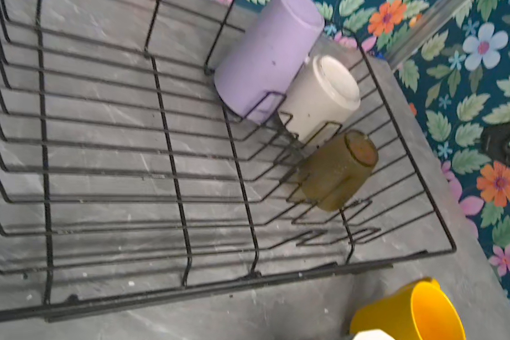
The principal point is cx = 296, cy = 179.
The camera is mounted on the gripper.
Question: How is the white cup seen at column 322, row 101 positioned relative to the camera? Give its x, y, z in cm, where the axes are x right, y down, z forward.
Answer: (5.5, -9.8, 45.4)

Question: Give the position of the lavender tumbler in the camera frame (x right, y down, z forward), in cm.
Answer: (-2.4, -11.9, 41.5)

